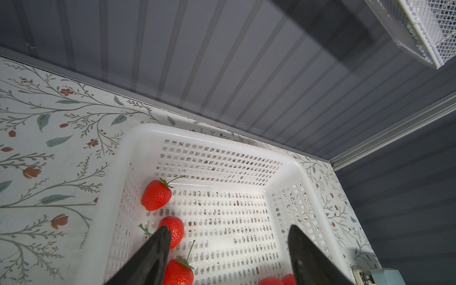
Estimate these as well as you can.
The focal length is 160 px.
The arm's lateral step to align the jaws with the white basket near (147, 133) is 106 millimetres to the left.
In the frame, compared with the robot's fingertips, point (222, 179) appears higher.
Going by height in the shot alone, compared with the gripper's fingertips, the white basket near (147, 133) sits higher.
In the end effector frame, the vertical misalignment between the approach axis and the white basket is 3 millimetres up.
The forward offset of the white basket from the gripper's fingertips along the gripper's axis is 132 millimetres.
